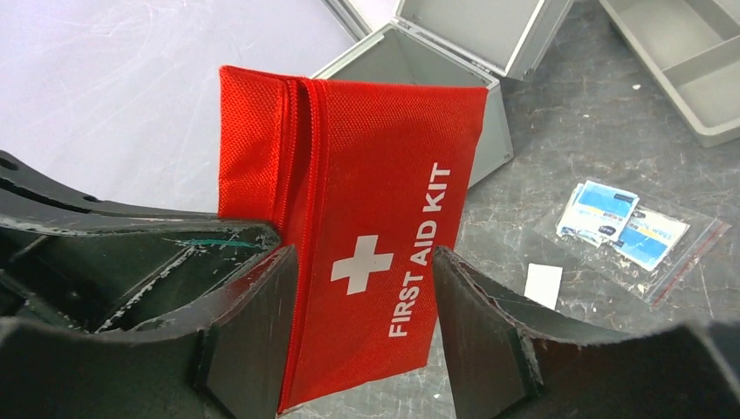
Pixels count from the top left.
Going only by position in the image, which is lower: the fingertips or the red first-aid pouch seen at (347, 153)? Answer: the fingertips
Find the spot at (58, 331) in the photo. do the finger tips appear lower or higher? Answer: higher
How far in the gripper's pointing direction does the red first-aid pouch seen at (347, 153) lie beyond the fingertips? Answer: 3.9 cm
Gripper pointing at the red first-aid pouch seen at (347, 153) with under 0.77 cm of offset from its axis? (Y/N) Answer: N
